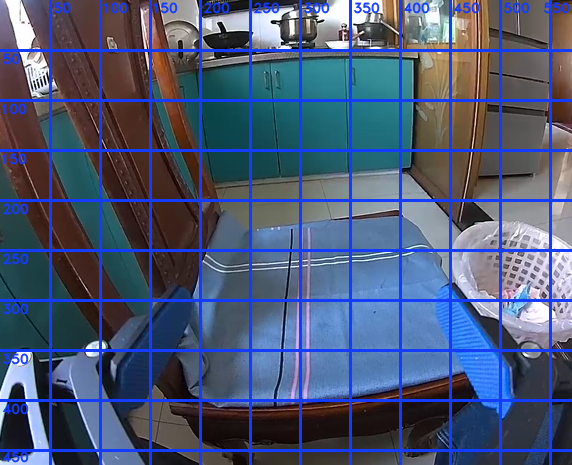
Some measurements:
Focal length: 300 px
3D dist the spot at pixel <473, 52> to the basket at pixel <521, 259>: 96.1 centimeters
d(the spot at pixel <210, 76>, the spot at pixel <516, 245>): 164.5 centimeters
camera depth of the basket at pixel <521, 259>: 47.3 centimeters
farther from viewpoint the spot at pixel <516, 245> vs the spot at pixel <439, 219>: the spot at pixel <439, 219>
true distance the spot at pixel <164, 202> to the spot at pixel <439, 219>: 136.3 centimeters
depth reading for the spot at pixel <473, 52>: 90.7 centimeters
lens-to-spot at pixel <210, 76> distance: 150.9 centimeters
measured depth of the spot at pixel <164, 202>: 40.5 centimeters
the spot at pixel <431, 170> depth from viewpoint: 157.0 centimeters
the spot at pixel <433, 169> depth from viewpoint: 154.0 centimeters
